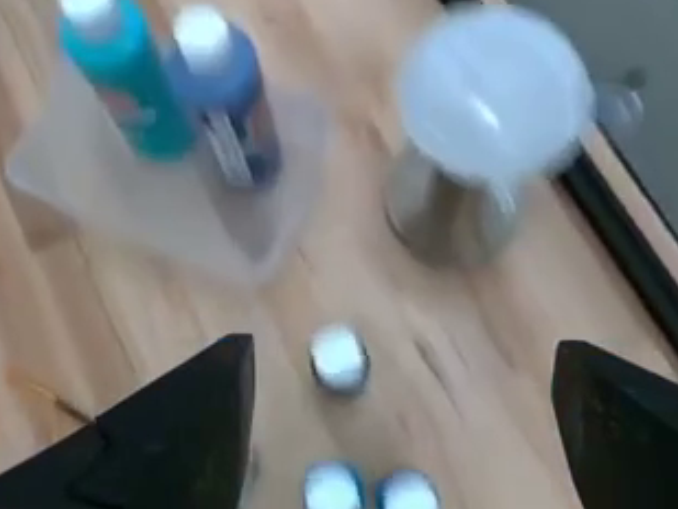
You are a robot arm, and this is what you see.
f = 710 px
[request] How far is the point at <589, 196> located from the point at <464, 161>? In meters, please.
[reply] Best guess: 0.191 m.
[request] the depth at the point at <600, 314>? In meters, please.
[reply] That's 0.482 m.
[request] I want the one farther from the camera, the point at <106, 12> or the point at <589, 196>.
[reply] The point at <589, 196> is further away.
